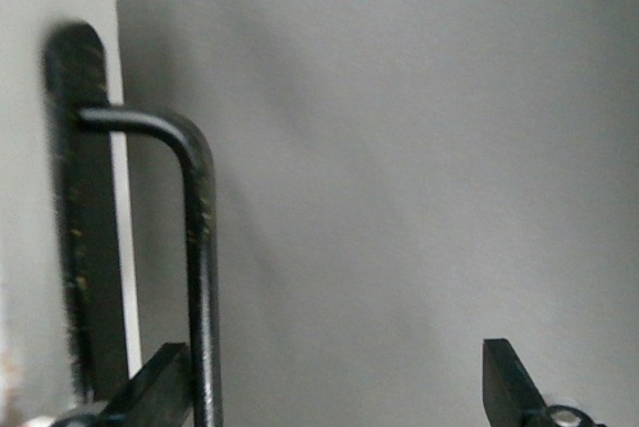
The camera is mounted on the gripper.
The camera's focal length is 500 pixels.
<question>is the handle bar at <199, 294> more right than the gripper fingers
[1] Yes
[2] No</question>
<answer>[2]</answer>
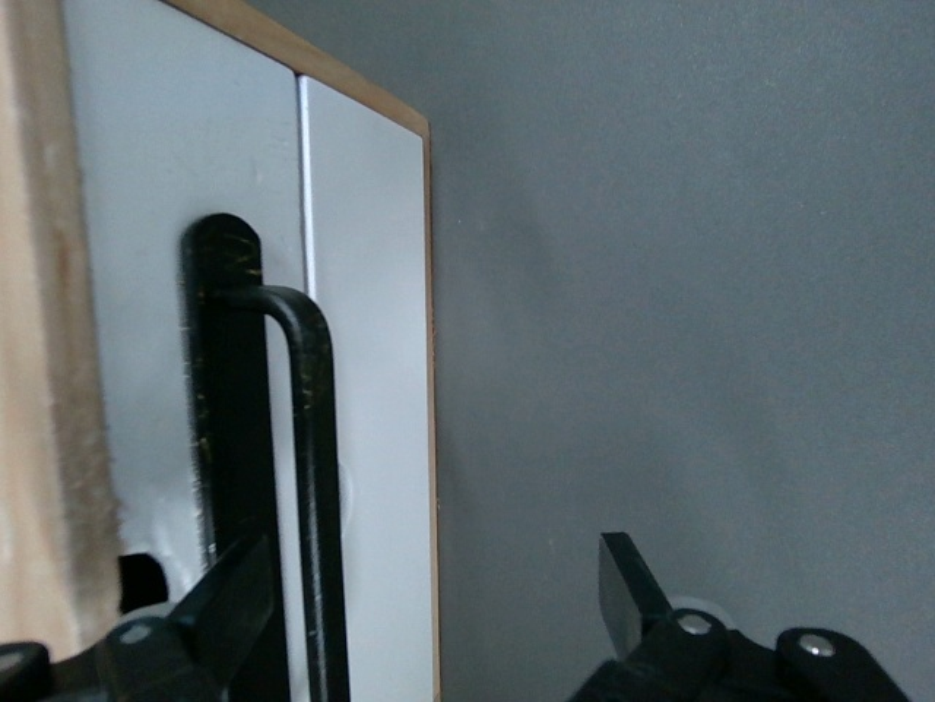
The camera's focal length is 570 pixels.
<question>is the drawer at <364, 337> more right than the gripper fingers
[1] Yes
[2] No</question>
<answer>[2]</answer>
